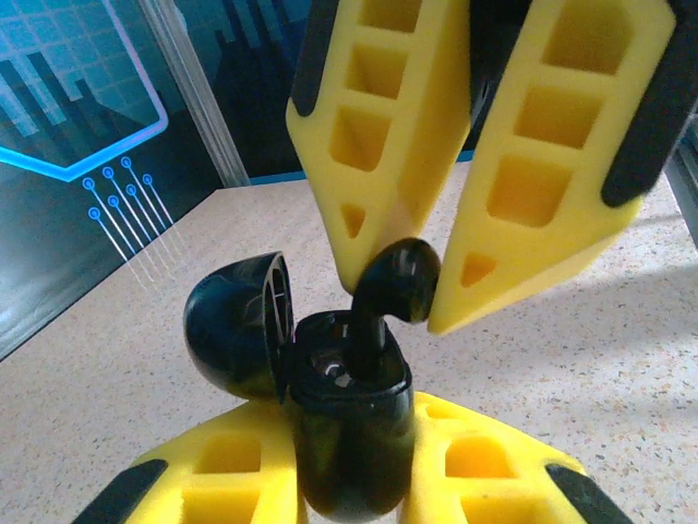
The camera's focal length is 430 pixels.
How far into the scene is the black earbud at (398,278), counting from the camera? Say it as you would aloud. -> seventy-one millimetres
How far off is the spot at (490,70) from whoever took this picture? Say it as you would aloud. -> one hundred fifteen millimetres
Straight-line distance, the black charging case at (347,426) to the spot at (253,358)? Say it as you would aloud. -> sixteen millimetres
